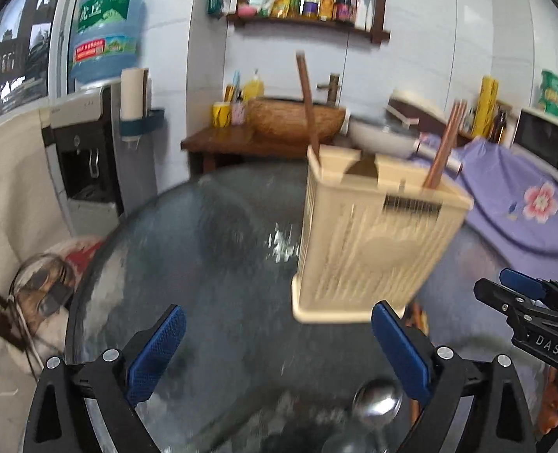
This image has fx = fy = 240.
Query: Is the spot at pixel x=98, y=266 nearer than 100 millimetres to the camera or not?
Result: No.
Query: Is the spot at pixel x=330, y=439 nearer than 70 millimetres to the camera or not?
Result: No.
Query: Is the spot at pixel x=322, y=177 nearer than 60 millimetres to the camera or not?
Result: No.
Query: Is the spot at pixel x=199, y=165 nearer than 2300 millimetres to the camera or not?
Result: Yes.
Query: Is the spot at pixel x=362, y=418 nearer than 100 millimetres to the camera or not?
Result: No.
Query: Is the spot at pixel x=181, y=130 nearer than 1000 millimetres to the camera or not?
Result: Yes.
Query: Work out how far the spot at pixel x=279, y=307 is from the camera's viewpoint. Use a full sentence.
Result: The spot at pixel x=279, y=307 has a depth from the camera of 249 millimetres.
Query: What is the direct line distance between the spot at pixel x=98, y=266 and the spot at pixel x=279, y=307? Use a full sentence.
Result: A string stretched from the spot at pixel x=98, y=266 to the spot at pixel x=279, y=307 would measure 255 millimetres.
